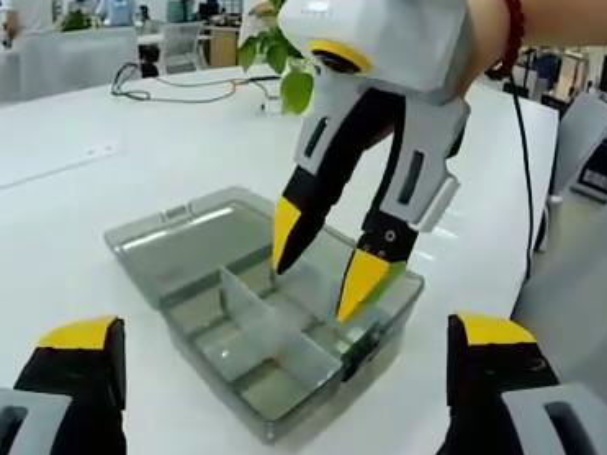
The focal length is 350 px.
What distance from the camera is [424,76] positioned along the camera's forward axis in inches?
4.85

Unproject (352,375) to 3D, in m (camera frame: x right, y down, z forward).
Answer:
(0.034, 0.102, 0.219)

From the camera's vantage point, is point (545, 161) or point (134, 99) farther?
point (134, 99)

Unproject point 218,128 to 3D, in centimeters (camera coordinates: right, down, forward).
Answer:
(-16.4, -18.9, 63.2)

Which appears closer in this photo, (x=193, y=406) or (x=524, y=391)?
(x=524, y=391)

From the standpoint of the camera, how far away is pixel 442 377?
0.233 metres

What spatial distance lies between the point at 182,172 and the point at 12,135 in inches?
18.52

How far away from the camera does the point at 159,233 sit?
0.307 metres

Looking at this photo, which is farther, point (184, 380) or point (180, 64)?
point (180, 64)

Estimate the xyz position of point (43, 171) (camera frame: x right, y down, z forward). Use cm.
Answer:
(-40.8, -7.1, 42.6)

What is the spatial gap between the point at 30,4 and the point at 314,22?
7.851 ft

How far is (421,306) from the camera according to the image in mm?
297

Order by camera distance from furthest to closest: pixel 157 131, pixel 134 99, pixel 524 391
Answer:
pixel 134 99, pixel 157 131, pixel 524 391

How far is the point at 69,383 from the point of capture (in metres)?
0.068

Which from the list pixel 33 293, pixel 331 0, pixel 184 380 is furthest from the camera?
pixel 33 293

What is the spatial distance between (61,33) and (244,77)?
2.193 feet

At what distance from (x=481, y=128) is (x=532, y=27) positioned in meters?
0.782

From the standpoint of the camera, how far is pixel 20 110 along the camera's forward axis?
2.212 ft

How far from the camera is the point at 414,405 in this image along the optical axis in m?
0.214

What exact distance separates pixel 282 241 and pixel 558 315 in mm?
245

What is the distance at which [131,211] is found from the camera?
374mm

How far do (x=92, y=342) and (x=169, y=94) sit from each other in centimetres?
90.5

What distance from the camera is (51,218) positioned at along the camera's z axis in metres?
0.337
